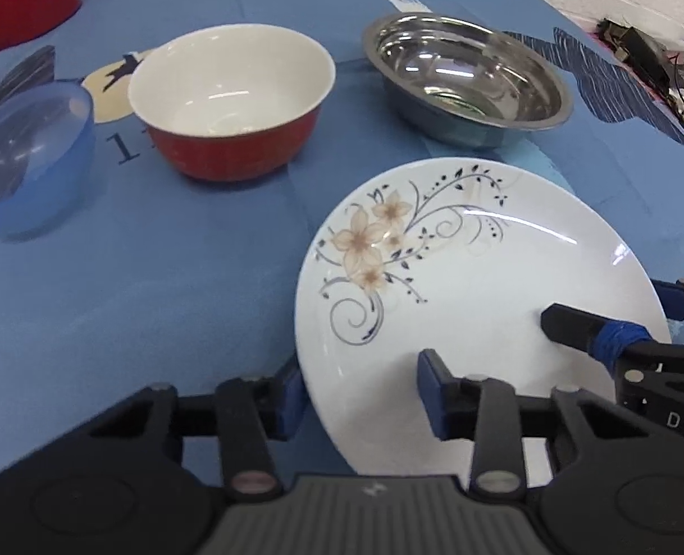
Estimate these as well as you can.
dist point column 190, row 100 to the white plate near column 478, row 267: 0.191 meters.
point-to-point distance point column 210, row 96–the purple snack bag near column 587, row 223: Not found.
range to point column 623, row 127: 0.317 meters.
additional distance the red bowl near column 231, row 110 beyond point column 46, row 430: 0.094 meters.
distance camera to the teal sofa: No teal sofa visible.
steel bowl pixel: column 469, row 77
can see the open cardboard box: No.
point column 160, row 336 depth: 0.175 meters.
